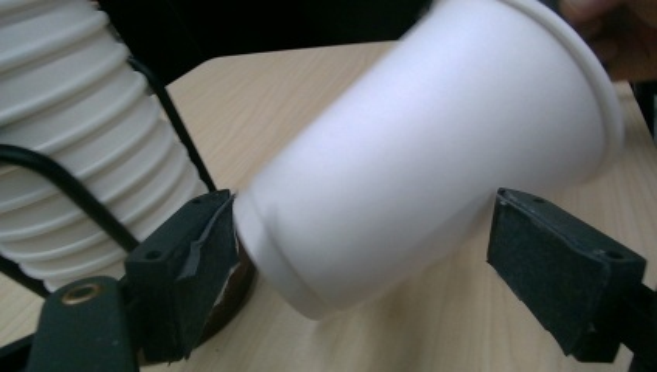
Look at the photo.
Give the pixel coordinates of any cup.
(419, 155)
Find the depth of the spot at pixel (513, 347). Use mm. Roughly is fine. Spell it out.
One hundred forty-five millimetres.
the depth at the spot at pixel (471, 27) in mm? Roughly is fine. Spell it out.
One hundred fourteen millimetres.
